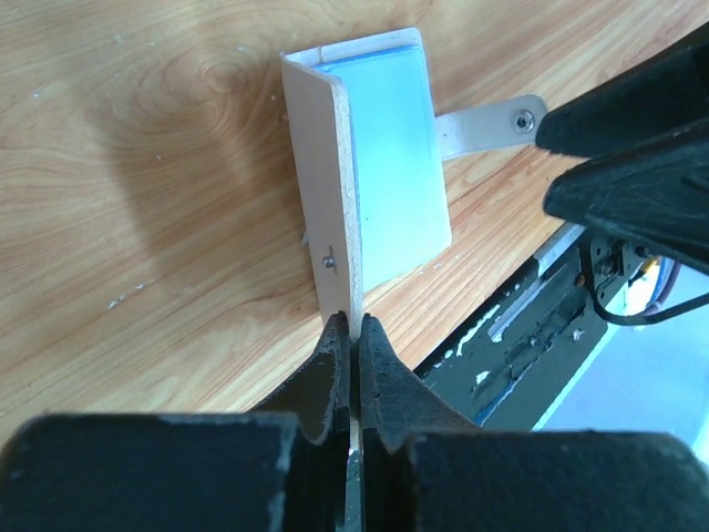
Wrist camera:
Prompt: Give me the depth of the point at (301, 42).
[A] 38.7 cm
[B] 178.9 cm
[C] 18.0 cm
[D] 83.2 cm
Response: C

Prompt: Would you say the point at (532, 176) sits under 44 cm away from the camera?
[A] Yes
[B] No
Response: A

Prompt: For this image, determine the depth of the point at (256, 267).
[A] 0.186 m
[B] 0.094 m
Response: A

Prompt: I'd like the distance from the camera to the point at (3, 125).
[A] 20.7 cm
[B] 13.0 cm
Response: B

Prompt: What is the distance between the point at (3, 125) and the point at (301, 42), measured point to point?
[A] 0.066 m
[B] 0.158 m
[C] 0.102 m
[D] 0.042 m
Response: C

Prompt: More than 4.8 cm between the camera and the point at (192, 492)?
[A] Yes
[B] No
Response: B

